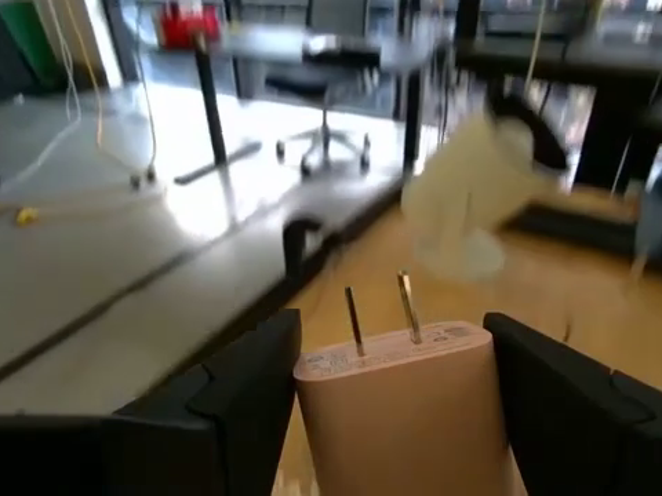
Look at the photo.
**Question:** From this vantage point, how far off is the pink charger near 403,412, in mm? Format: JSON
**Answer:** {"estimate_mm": 84}

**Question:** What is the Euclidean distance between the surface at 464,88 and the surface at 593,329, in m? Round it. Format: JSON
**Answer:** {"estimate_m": 0.74}

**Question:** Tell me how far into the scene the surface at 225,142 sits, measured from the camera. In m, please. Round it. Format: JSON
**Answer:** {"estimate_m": 3.24}

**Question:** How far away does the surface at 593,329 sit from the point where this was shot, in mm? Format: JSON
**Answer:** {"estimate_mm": 415}

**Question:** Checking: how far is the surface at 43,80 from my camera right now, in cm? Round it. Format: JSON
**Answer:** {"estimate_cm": 445}

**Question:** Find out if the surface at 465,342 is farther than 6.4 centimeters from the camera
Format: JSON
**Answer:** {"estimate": true}

